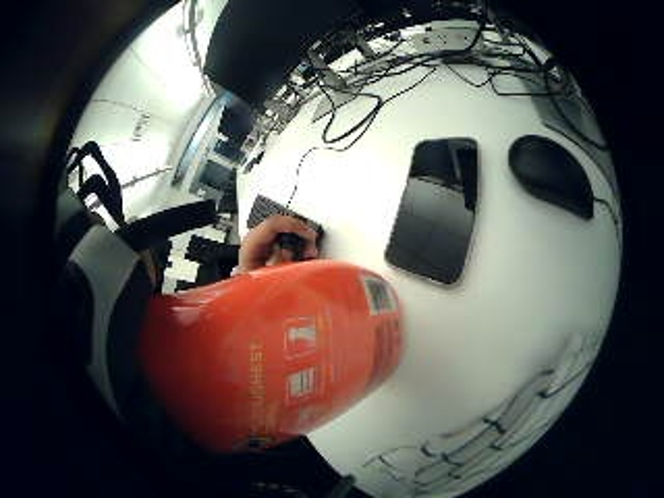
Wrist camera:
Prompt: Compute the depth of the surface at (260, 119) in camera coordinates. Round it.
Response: Roughly 43 centimeters from the viewpoint.

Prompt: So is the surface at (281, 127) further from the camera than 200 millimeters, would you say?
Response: yep

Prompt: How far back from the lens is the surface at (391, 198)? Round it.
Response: I'd say 15 centimeters.

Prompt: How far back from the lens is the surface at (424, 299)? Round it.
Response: The depth is 11 centimeters.

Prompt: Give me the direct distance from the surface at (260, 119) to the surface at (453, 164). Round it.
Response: ~62 centimeters

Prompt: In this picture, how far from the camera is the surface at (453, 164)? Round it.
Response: Roughly 11 centimeters.

